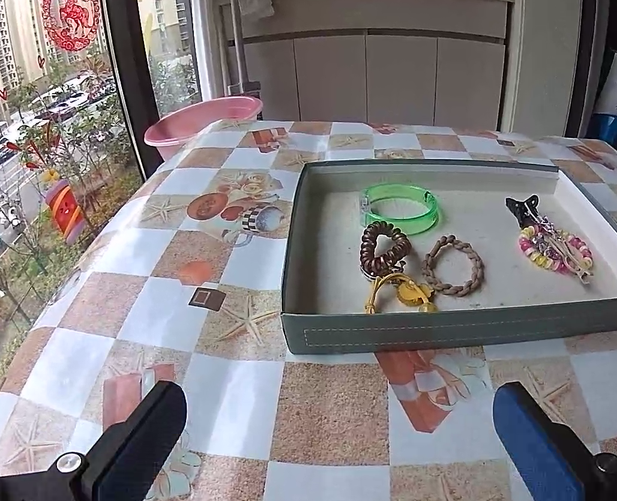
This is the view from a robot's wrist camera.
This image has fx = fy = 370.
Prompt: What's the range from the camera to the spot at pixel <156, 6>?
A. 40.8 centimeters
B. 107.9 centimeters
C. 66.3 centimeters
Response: B

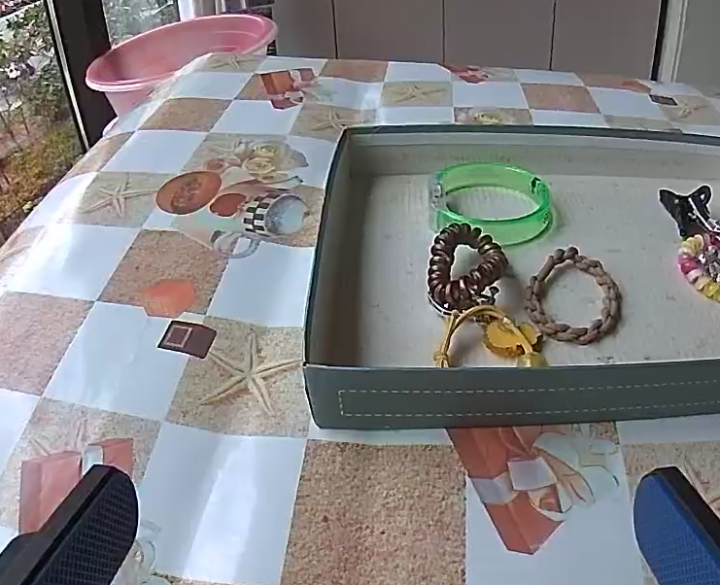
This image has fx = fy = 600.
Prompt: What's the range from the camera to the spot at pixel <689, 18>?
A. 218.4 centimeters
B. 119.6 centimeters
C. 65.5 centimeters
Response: B

